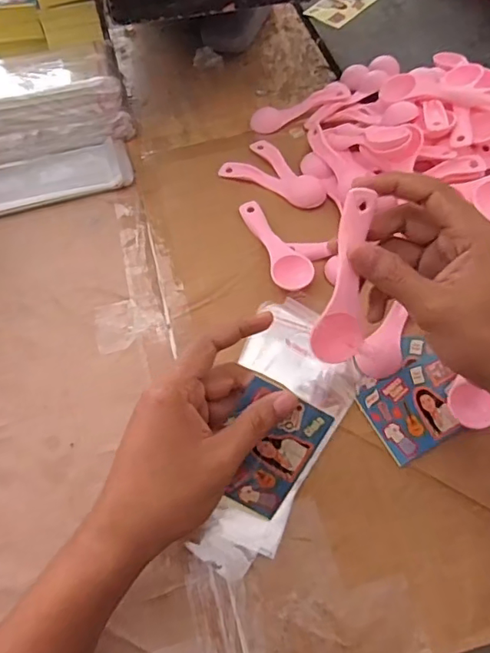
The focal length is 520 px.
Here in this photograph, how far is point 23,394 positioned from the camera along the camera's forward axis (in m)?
0.408

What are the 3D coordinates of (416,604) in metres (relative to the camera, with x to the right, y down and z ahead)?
(0.114, 0.184, 0.351)

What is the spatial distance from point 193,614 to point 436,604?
0.160 meters

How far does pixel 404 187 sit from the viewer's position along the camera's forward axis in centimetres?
31.2

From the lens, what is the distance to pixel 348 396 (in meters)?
0.405

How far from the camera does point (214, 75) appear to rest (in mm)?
619

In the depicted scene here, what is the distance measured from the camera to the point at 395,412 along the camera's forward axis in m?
0.402

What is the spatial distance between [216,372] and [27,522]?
0.566ft

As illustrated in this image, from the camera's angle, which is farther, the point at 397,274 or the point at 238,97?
the point at 238,97

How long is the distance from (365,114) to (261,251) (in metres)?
0.202

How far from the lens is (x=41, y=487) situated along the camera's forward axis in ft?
1.231

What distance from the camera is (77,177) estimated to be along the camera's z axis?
0.567 metres

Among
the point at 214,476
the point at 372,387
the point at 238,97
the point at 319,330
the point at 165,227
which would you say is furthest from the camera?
the point at 238,97

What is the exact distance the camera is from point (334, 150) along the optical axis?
1.664ft

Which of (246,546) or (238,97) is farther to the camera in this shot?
(238,97)

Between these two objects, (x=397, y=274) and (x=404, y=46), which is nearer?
(x=397, y=274)

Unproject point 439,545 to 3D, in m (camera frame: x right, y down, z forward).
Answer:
(0.135, 0.152, 0.367)

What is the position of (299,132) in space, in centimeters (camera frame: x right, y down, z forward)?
(6.0, -21.2, 56.0)

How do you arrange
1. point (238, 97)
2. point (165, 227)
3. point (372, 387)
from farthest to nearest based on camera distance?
point (238, 97) → point (165, 227) → point (372, 387)

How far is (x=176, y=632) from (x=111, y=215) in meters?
0.355

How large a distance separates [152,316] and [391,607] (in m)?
0.277

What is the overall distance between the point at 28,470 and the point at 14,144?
1.121 feet

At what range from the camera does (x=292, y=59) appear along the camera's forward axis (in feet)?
2.091
